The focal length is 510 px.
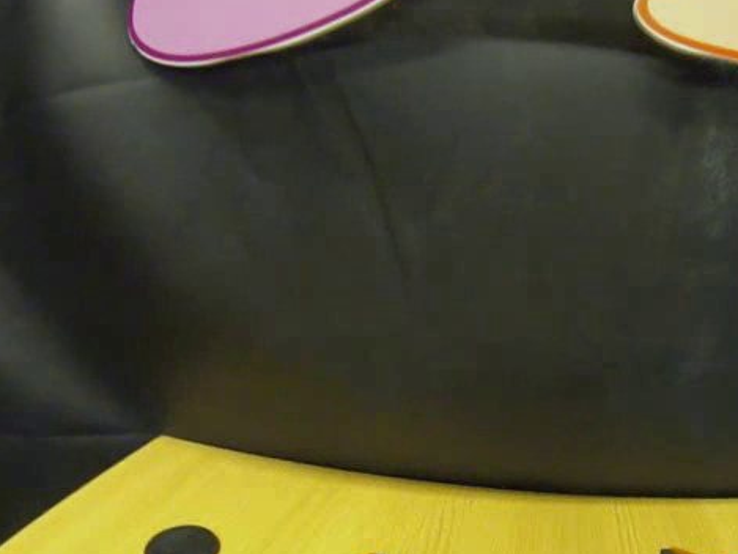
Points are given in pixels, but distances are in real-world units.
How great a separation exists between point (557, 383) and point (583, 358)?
0.91 inches

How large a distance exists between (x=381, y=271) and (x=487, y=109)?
0.120 m

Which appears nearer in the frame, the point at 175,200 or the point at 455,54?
the point at 455,54

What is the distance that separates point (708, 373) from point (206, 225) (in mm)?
336

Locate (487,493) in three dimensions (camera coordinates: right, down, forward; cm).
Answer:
(7.3, 16.3, 29.9)

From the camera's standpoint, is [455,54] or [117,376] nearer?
[455,54]

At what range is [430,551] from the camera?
246mm

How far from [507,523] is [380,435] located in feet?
0.347

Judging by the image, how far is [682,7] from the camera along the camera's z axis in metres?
0.215

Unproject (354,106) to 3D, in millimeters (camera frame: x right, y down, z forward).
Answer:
(-15, -115, 286)

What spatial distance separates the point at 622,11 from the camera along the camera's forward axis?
0.752 ft

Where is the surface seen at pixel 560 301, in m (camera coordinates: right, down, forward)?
(0.106, 0.014, 0.265)

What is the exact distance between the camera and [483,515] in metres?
0.275

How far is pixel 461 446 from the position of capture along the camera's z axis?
300 mm

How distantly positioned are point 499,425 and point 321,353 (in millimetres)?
124

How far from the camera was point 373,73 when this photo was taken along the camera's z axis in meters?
0.280

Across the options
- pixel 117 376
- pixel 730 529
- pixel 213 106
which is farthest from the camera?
pixel 117 376

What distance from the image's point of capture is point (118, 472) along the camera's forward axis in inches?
14.11

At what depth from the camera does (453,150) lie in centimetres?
27.2

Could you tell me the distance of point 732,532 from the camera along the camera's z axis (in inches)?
8.32

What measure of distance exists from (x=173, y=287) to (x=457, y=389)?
215 millimetres

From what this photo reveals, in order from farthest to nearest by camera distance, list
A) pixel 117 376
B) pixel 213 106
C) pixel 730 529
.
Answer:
pixel 117 376 → pixel 213 106 → pixel 730 529
